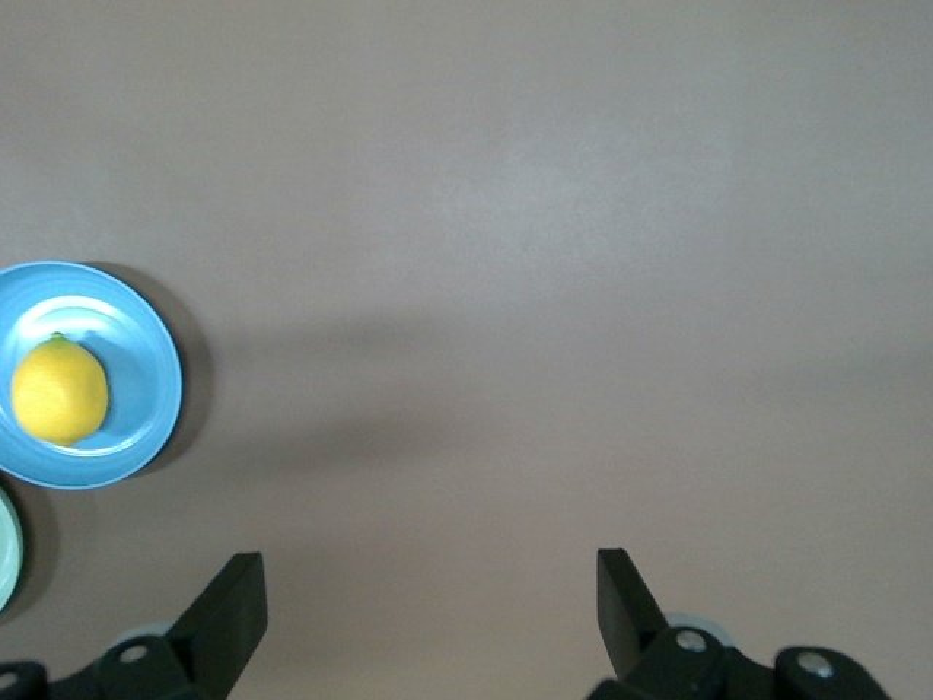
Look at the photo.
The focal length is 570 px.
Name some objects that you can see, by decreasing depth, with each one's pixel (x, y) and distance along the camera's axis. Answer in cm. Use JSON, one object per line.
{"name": "blue plate", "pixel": [95, 309], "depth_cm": 48.8}
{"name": "yellow lemon", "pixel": [59, 393], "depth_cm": 44.1}

